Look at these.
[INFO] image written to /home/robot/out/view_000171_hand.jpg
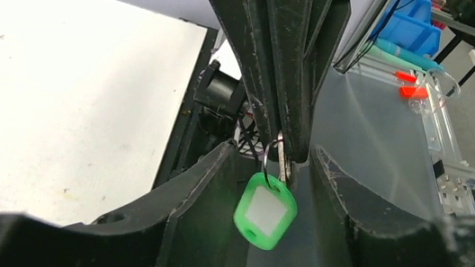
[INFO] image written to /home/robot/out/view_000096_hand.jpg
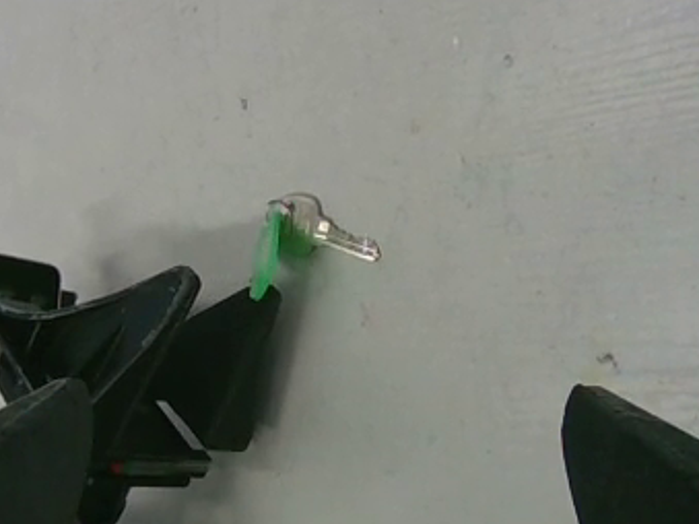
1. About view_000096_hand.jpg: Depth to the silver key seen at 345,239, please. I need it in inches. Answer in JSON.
{"answer_in": 13}
